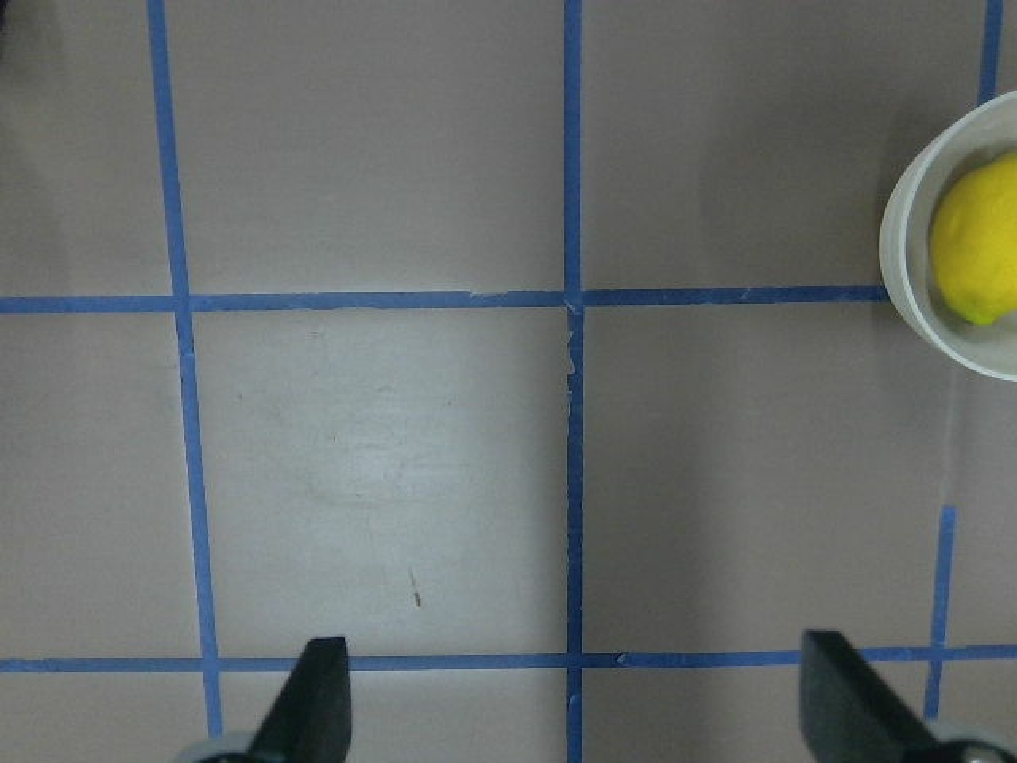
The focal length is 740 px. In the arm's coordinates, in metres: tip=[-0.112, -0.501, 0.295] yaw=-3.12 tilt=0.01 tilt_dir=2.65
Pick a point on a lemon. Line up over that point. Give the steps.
Lemon: pixel (973, 242)
Spot straight below the gripper: (531, 418)
Offset right in the picture ≈ 0.241 m
Offset up in the picture ≈ 0.100 m
Picture right, in the arm's axes = (cos(yaw), sin(yaw)) = (cos(-3.12), sin(-3.12)) = (-1.000, -0.022)
Picture up, in the arm's axes = (-sin(yaw), cos(yaw)) = (0.022, -1.000)
Move = offset right × picture right + offset up × picture up = 0.241 × (-1.000, -0.022) + 0.100 × (0.022, -1.000) = (-0.239, -0.105) m
Goal = tip + move = (-0.112, -0.501) + (-0.239, -0.105) = (-0.351, -0.606) m
Length of the move = √((-0.239)² + (-0.105)²) = 0.261 m
Lined up before moving (within 0.02 m)? 0.261 ≥ 0.02, so no
